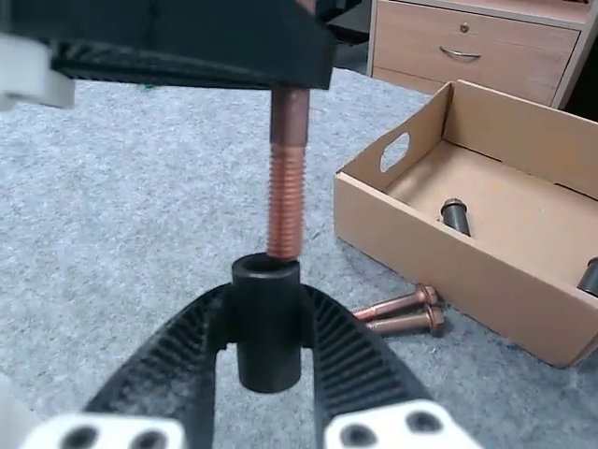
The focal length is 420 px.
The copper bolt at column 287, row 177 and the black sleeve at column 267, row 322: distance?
4 cm
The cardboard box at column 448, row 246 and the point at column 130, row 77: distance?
21 cm
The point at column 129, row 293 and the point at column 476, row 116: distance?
33 cm
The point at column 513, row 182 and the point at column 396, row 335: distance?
18 cm
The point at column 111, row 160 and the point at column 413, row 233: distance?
31 cm
